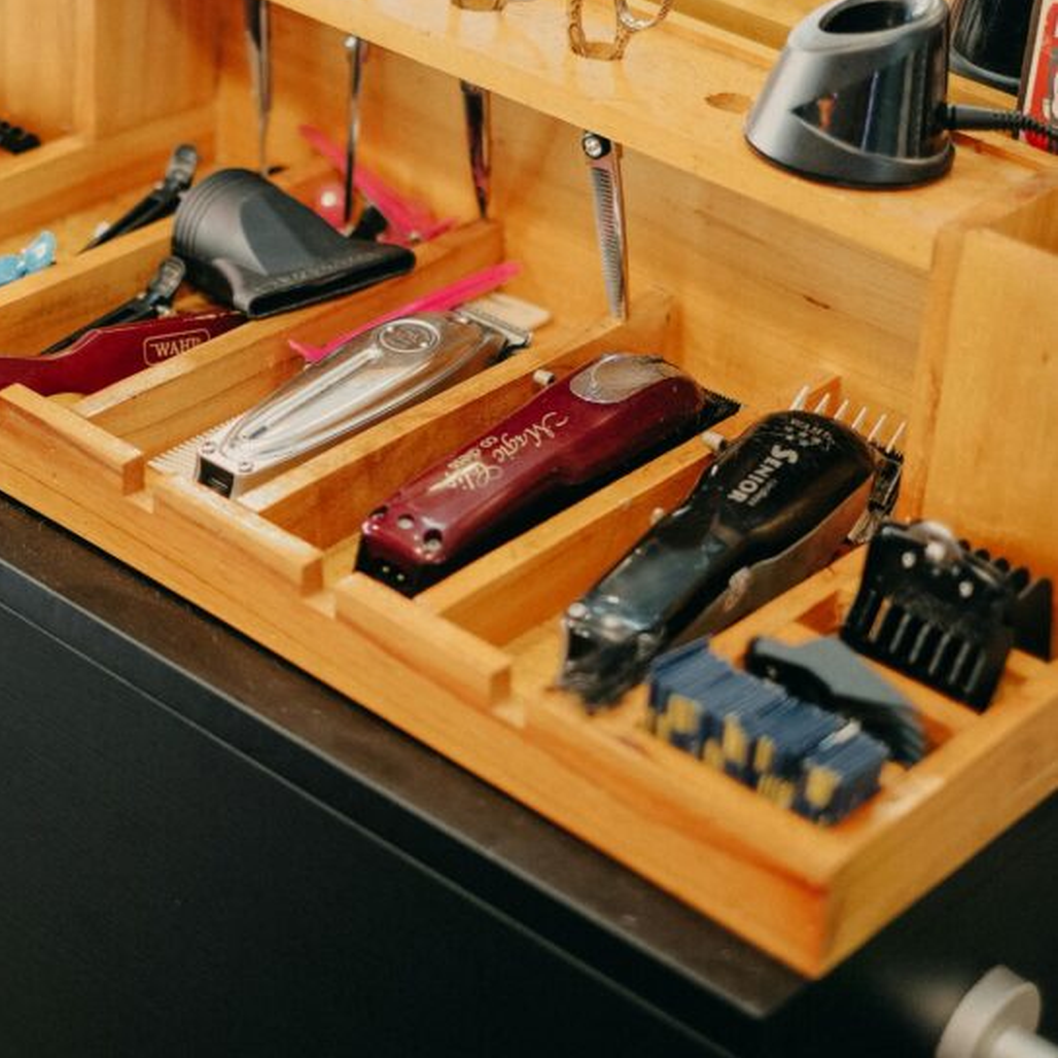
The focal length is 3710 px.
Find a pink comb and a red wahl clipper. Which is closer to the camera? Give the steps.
Pink comb: at (419, 306), depth ≈ 141.6 cm
Red wahl clipper: at (533, 465), depth ≈ 126.7 cm
Depths: 126.7 < 141.6
Closer to the camera: red wahl clipper
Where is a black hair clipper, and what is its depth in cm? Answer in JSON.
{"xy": [730, 547], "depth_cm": 122.3}
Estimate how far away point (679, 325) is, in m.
1.399
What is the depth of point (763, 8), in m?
1.357
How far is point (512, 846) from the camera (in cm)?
116.2
